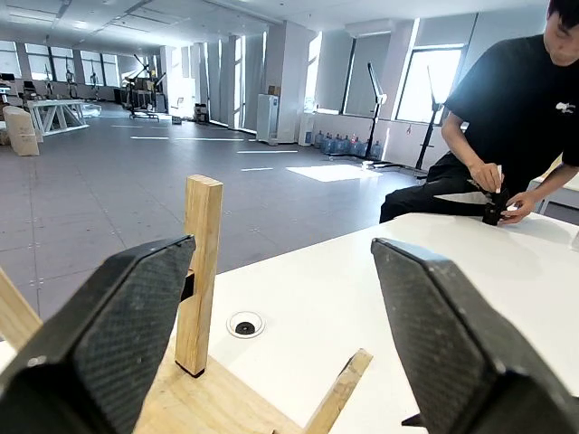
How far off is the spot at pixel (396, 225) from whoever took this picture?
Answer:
85.5 centimetres.
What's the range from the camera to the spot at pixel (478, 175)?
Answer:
96.8 centimetres.
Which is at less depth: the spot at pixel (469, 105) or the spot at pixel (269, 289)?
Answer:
The spot at pixel (269, 289).
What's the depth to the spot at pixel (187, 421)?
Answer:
25.3 centimetres.
